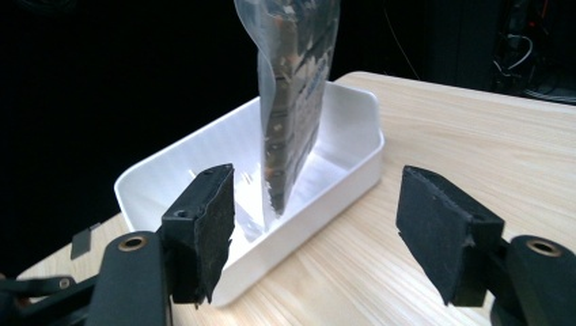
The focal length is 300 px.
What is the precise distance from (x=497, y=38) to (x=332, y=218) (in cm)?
113.8

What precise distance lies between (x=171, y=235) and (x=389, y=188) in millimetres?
268

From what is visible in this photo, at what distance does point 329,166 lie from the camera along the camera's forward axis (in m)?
0.359

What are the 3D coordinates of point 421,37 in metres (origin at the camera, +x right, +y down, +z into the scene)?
(0.546, -0.510, 1.194)

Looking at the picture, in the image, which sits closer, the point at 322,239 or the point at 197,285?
the point at 197,285

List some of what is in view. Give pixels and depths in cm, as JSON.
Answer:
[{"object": "bag", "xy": [295, 102], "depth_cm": 19.6}]

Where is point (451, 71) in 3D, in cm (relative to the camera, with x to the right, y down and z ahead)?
(66.6, -37.1, 119.0)

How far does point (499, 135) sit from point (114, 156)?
36.03 inches

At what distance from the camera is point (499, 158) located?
29.3 cm

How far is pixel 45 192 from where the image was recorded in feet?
2.598

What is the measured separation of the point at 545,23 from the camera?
4.210ft

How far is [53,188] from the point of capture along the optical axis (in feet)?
2.622

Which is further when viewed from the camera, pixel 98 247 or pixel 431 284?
pixel 98 247

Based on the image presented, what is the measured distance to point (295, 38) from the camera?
16.2cm

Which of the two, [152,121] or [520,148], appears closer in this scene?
[520,148]

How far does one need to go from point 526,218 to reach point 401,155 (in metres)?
0.128

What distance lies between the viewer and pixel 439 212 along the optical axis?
0.077 meters

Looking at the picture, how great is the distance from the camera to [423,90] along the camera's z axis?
0.431 m
